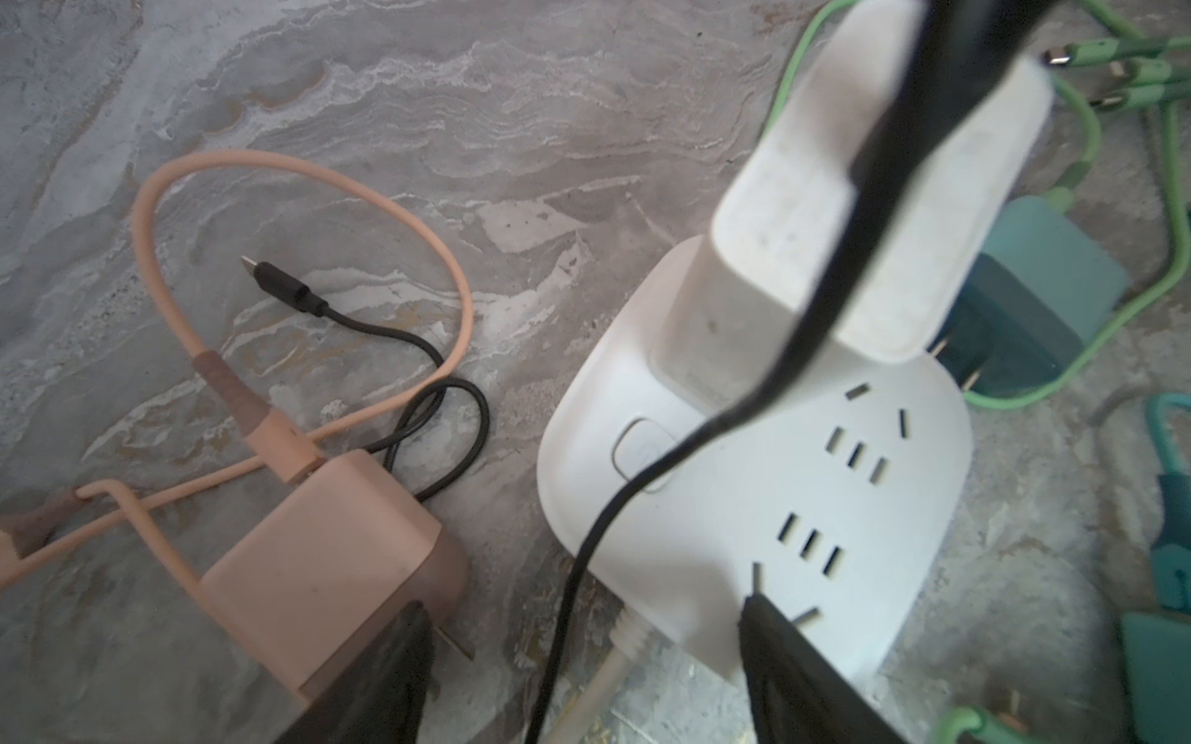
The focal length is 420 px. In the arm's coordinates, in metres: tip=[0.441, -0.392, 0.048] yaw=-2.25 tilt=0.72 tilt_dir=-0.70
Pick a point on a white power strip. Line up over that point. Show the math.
White power strip: at (812, 504)
Where the gripper would land: (579, 590)
Error right in the picture ≈ 0.058 m
Error up in the picture ≈ 0.022 m
Picture right, in the arm's axes = (cos(yaw), sin(yaw)) = (cos(-2.25), sin(-2.25)) = (-0.628, -0.778)
Picture up, in the arm's axes = (-sin(yaw), cos(yaw)) = (0.778, -0.628)
Move = error right · picture right + error up · picture up = 0.058 · (-0.628, -0.778) + 0.022 · (0.778, -0.628) = (-0.019, -0.059) m
New position = tip + move = (0.441, -0.392) + (-0.019, -0.059) = (0.422, -0.451) m
Distance to move = √((-0.019)² + (-0.059)²) = 0.062 m
Lined up already (within 0.02 m)? 0.062 ≥ 0.02, so no
